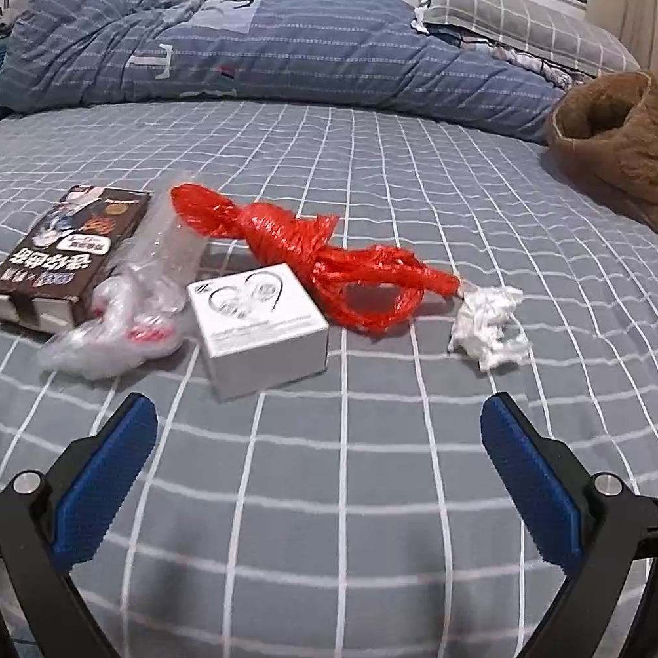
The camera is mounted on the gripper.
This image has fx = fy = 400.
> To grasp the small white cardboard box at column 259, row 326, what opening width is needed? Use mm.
I'd estimate 73 millimeters.
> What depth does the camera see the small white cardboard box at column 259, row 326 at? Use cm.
Depth: 22.7 centimeters.
